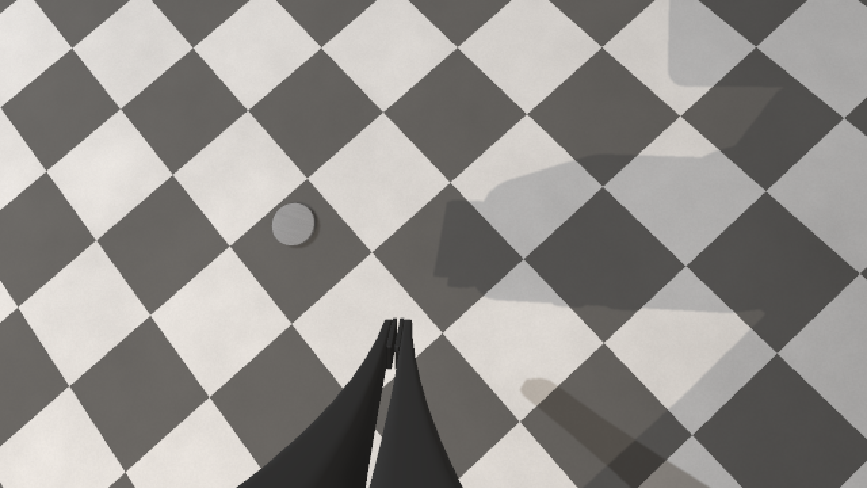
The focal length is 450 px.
Find the gripper displacement, left-right and up-down in the camera view, that aligns it with the coin located at <293, 224>.
=> That's 50 mm left and 26 mm up.
right shift needed to reach point <83, 68>?
=> no
How far does the hand have to reach forward to get level with the coin located at <293, 224>?
=> The coin located at <293, 224> is 56 mm ahead.
